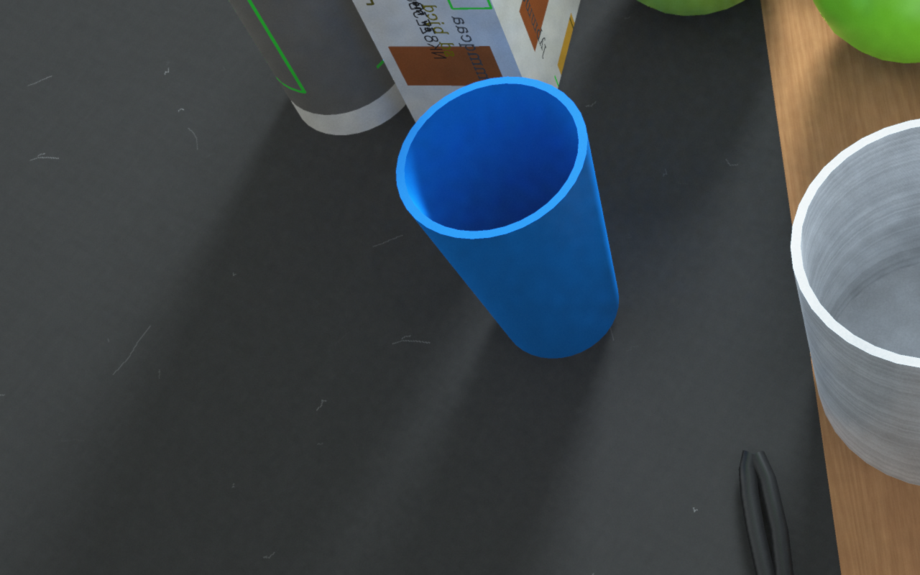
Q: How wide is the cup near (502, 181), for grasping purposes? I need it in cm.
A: 6.2 centimeters
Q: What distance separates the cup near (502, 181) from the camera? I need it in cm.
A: 55.1 centimeters
